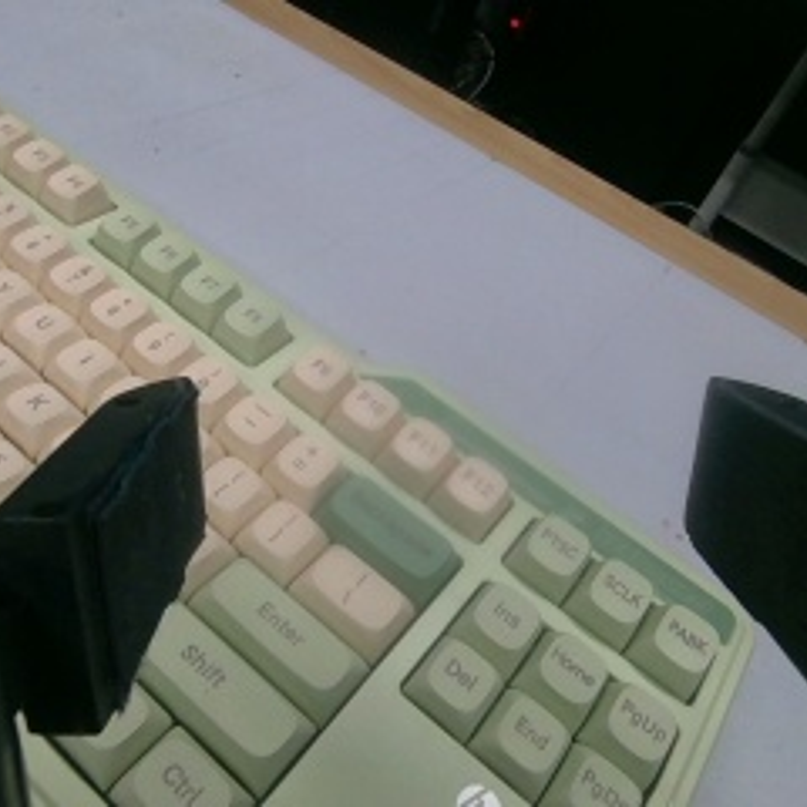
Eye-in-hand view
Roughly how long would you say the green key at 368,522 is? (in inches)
1.4 inches.
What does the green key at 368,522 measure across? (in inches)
0.6 inches.
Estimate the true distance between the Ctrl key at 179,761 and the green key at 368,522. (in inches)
2.7 inches.
